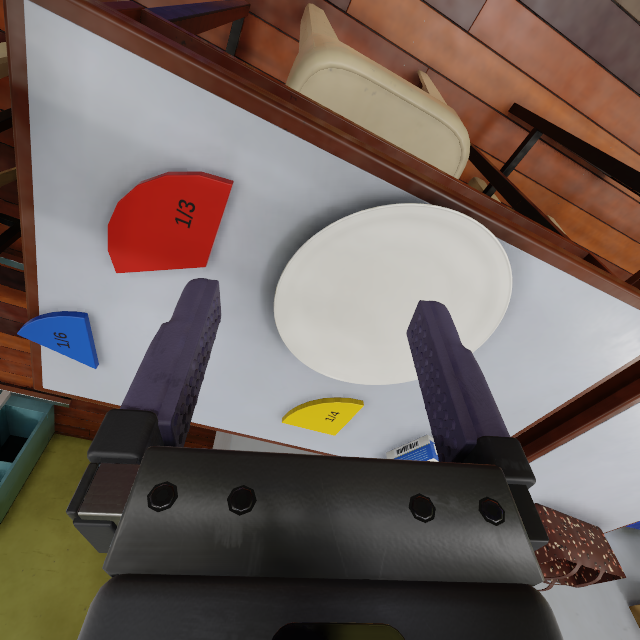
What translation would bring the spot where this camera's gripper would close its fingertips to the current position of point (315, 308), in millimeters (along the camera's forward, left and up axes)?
(193, 4, 6)

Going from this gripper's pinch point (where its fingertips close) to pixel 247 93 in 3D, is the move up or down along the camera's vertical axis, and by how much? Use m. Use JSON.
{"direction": "up", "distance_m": 0.133}

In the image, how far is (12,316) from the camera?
133.1 cm

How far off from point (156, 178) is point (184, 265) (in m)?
0.070

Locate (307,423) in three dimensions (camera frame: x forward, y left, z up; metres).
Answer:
(0.449, 0.016, -0.129)

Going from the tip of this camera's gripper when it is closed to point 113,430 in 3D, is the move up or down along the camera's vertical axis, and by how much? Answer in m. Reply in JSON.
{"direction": "down", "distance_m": 0.027}

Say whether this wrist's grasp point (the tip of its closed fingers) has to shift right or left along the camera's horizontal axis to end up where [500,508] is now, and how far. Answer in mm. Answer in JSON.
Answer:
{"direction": "right", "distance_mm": 33}

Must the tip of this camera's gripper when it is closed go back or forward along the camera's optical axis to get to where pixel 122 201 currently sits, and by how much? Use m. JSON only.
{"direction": "forward", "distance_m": 0.125}

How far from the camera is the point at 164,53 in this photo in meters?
0.206

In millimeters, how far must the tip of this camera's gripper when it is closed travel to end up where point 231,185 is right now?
159

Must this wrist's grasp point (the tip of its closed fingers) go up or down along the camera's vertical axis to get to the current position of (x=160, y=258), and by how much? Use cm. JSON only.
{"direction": "up", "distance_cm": 4.4}

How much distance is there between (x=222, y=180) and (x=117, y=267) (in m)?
0.119

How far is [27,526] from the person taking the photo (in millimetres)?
1585

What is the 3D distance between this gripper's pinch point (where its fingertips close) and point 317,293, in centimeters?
18.3

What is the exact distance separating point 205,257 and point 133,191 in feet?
0.216

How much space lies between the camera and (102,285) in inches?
12.36

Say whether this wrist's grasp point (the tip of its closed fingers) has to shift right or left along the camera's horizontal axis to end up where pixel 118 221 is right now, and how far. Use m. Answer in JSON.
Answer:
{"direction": "left", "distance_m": 0.147}

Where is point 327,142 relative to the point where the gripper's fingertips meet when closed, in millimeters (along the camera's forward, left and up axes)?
(108, -5, 113)

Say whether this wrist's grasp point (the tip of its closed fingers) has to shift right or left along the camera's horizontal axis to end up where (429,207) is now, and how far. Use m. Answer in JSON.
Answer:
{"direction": "right", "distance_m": 0.075}

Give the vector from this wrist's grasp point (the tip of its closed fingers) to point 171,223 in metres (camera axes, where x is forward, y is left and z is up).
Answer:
(0.136, 0.109, 0.067)
